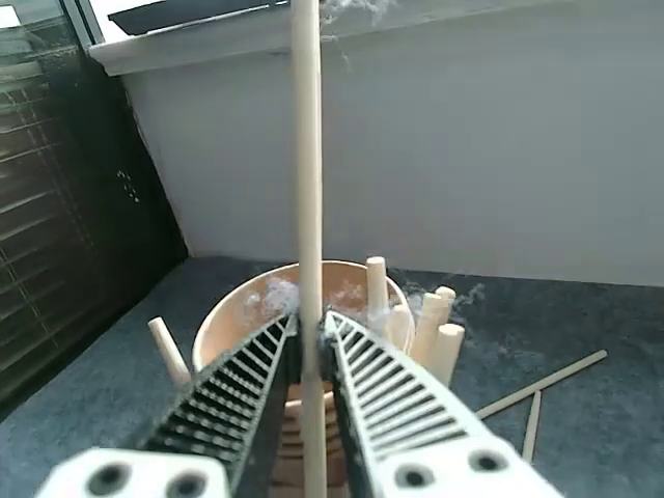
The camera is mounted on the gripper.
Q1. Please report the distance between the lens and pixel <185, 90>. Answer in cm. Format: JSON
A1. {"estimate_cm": 49.0}

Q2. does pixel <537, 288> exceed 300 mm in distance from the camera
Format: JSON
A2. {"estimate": true}

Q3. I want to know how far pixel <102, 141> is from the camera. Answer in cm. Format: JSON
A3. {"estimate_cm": 52.0}

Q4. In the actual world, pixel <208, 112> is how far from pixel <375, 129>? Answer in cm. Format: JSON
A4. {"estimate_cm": 18.0}

